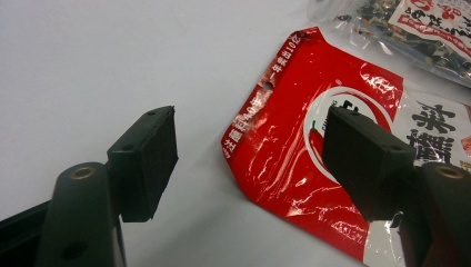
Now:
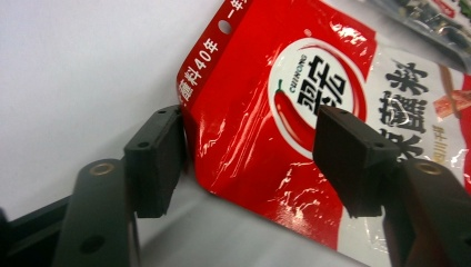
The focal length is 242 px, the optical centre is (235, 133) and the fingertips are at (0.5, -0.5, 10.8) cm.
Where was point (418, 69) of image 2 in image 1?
[445, 110]
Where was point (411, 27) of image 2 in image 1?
[438, 73]
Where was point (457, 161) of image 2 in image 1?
out of view
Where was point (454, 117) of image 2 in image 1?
out of view
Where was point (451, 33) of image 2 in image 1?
out of view
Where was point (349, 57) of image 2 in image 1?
[377, 101]
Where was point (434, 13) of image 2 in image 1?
[462, 61]
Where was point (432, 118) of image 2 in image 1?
[460, 154]
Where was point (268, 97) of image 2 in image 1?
[303, 135]
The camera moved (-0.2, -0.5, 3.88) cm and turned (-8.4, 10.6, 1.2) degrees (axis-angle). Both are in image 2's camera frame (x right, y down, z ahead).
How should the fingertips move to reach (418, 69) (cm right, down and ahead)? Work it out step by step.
Same point in image 1: (445, 110)
Lens distortion: small
Without the rotation = (445, 110) rotated by (8.4, -10.6, -1.2) degrees = (380, 75)
Parallax in x = 380 − 418 = -38 px
Pixels from centre = 380 − 235 = 145 px
Depth = (focal length × move right − pixels from centre × move ahead) ÷ parallax = (242 × (-0.2) − 145 × 3.88) ÷ (-38) = (-48.4 − 562.6) ÷ (-38) = -611 ÷ (-38) = 16.1 cm
Right of the camera = (x − centre x) × depth ÷ focal length = (418 − 235) × 16.1 ÷ 242 = 12.2 cm
Down from the camera = (y − centre y) × depth ÷ focal length = (69 − 133) × 16.1 ÷ 242 = -4.3 cm
Offset = (right, down, depth) − fingertips = (12.2, -4.3, 16.1) − (0.5, -0.5, 10.8) = (11.7, -3.8, 5.3) cm
Between the fingers? no
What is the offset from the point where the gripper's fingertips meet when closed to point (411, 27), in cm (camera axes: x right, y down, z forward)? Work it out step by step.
Same point in image 1: (438, 73)
Lens distortion: small
Without the rotation = (438, 73) rotated by (8.4, -10.6, -1.2) degrees = (377, 40)
Parallax in x = 377 − 411 = -34 px
Pixels from centre = 377 − 235 = 142 px
Depth = (focal length × move right − pixels from centre × move ahead) ÷ parallax = (242 × (-0.2) − 142 × 3.88) ÷ (-34) = (-48.4 − 550.96) ÷ (-34) = -599.36 ÷ (-34) = 17.6 cm
Right of the camera ≈ 13.0 cm
Down from the camera ≈ -7.8 cm
Offset = (right, down, depth) − fingertips = (13.0, -7.8, 17.6) − (0.5, -0.5, 10.8) = (12.5, -7.3, 6.8) cm
Between the fingers? no
